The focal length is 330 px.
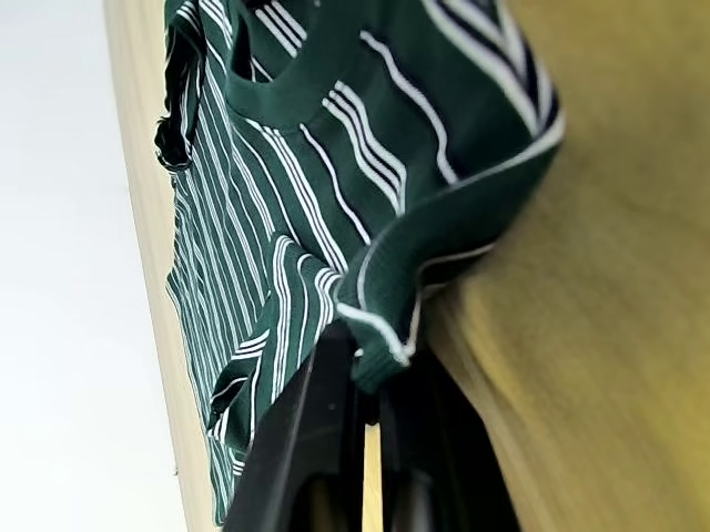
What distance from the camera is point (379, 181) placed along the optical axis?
9.8 centimetres

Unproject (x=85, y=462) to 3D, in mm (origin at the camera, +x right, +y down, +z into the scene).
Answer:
(-561, 357, 681)

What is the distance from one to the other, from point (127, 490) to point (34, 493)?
6.16 inches

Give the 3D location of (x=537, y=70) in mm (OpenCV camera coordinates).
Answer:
(32, -40, 61)

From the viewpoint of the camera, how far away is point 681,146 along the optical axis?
0.055 m

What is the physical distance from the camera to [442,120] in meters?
0.078

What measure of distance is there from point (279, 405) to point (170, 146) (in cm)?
30.3

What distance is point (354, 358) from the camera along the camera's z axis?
0.230ft

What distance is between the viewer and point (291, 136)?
0.424 ft

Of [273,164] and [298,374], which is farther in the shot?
[273,164]

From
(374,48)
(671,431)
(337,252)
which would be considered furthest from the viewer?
(337,252)

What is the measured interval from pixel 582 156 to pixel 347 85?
69 mm

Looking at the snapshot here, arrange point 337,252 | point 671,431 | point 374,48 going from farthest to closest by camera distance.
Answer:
point 337,252 → point 374,48 → point 671,431

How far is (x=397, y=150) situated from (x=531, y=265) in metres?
0.046

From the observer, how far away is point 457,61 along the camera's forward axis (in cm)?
7.2

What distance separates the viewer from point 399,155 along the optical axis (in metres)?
0.090

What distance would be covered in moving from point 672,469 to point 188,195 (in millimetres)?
330

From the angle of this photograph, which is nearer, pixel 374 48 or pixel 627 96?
pixel 627 96

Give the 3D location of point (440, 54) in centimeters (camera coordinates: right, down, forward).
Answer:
(1.8, -5.2, 7.5)

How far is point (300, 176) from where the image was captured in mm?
129

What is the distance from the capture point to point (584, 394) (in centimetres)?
6.4

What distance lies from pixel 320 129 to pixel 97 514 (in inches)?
35.59

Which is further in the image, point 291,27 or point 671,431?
point 291,27
